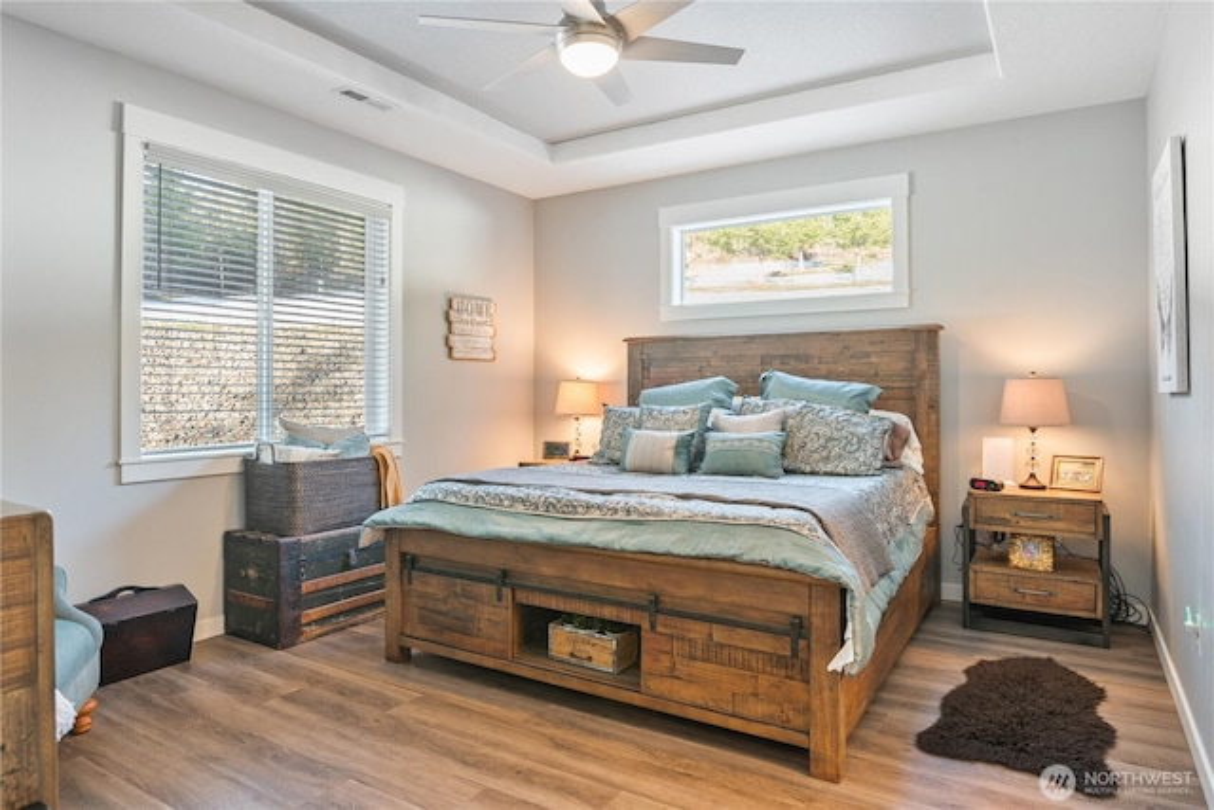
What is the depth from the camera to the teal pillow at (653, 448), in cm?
363.5
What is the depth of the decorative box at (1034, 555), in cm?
344.9
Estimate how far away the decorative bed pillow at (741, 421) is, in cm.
371.5
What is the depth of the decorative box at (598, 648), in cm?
271.1
